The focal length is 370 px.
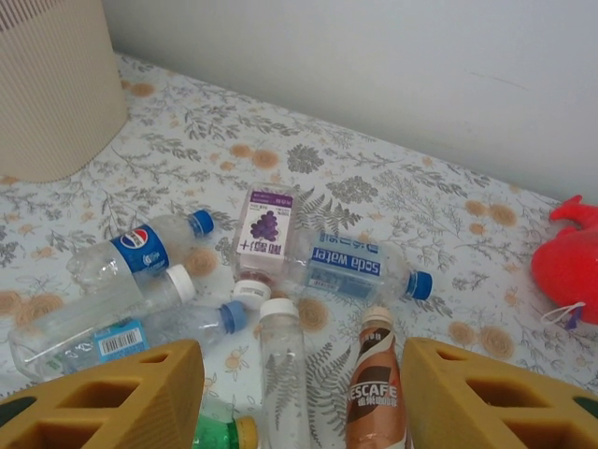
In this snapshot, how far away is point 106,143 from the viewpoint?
53.0cm

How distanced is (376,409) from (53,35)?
18.93 inches

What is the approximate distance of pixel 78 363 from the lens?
30.5 centimetres

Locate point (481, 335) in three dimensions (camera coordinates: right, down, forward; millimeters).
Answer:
(210, 129, 423)

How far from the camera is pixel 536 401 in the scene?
0.210 feet

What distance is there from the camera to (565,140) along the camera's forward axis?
550mm

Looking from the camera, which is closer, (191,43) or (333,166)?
(333,166)

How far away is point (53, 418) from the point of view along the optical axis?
0.192 feet

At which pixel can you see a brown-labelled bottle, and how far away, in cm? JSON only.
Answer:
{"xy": [374, 393], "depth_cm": 32.2}

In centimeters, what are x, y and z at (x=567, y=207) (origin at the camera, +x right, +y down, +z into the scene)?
(38.7, -2.4, 52.7)

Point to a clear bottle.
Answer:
(285,373)

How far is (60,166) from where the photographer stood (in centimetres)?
47.0

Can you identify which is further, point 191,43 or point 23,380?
point 191,43

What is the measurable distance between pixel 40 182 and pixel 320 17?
0.454 metres

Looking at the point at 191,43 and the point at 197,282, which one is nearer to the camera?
the point at 197,282

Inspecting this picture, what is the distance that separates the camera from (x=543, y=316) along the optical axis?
1.456 ft

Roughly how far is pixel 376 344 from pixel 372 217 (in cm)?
19.5

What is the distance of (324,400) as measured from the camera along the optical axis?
0.366 m

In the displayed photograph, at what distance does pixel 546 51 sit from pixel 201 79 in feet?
1.859
